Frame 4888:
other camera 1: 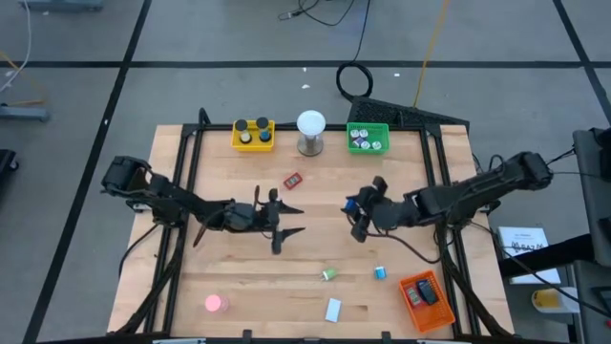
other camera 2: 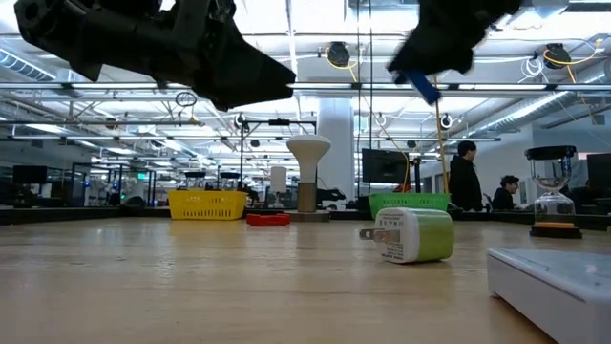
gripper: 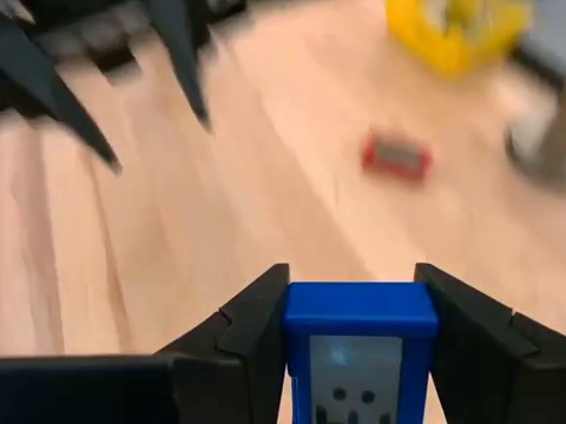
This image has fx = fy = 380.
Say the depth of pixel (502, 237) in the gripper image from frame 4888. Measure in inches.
12.5 inches
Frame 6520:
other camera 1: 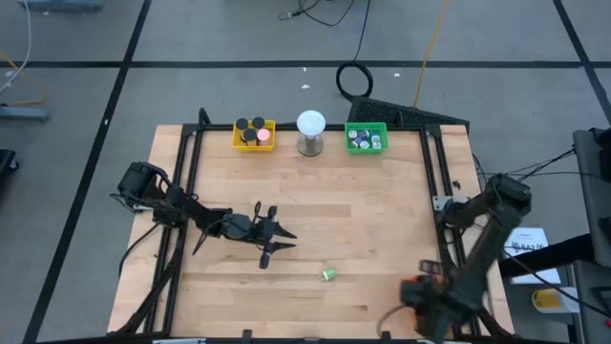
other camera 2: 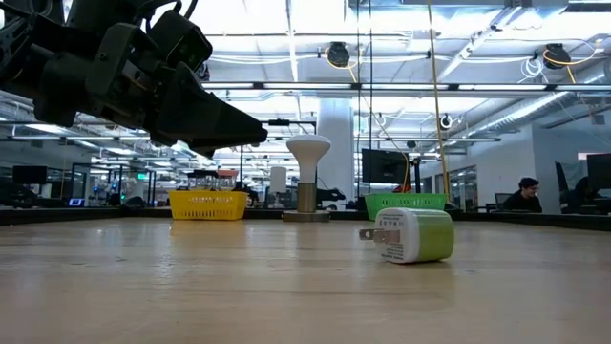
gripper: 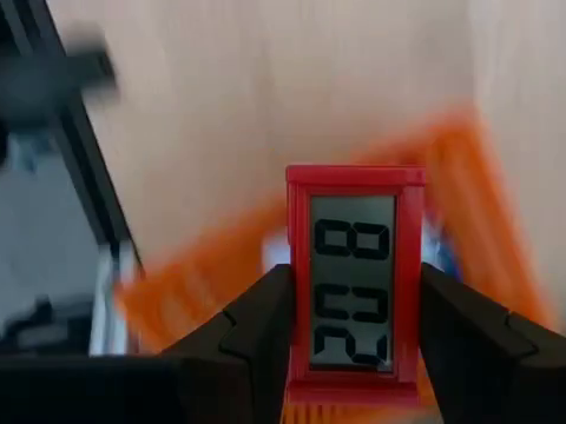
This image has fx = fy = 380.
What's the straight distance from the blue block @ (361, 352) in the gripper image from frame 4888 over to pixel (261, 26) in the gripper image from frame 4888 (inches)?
21.2 inches
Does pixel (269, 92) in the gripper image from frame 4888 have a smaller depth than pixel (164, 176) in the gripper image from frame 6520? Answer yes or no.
No
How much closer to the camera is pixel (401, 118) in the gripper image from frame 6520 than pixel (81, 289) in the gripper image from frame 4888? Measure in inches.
5.5 inches
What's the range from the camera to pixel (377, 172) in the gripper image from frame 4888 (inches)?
14.5 inches
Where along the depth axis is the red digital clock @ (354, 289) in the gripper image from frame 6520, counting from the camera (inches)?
3.6 inches
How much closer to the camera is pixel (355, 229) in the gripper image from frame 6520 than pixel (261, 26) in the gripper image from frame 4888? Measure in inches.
17.5 inches
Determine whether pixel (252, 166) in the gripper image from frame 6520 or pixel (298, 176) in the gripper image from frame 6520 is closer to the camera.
Pixel (298, 176) in the gripper image from frame 6520
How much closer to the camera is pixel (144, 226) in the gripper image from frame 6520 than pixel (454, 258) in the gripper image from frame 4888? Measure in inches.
3.8 inches
